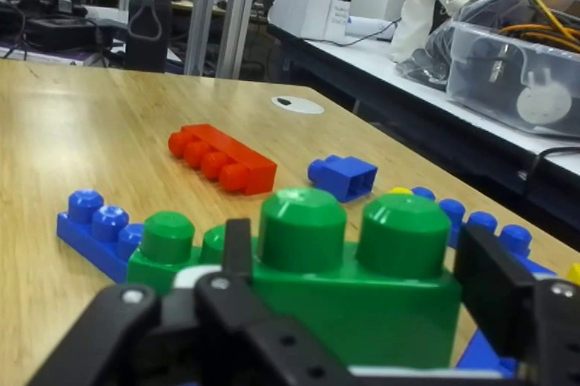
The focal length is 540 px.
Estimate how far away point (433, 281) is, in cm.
16.3
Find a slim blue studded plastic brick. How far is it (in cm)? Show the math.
Location: (96, 230)
Opposite edges: (83, 255), (121, 208)
Span in the image = sqrt((121 - 83)^2 + (255 - 208)^2) = 60 px
True span ≈ 4.6 cm
Depth = focal length * true span / span in the image = 540 * 4.6 / 60 = 41.4 cm
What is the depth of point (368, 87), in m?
1.18
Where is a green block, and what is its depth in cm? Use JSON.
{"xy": [369, 289], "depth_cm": 15.9}
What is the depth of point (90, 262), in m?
0.40
